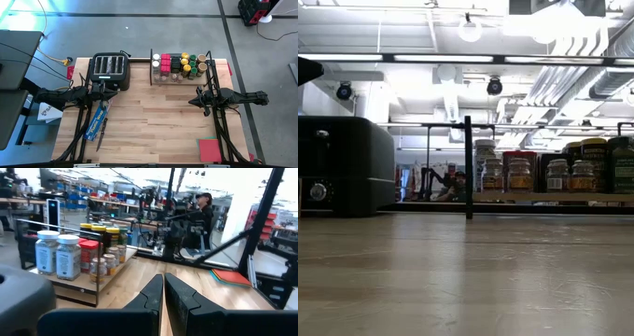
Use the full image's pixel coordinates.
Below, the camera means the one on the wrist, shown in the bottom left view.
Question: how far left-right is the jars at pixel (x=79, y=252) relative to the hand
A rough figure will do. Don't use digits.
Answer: Nineteen centimetres to the left.

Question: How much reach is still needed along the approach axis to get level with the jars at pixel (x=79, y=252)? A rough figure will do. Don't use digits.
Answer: Twenty-six centimetres.

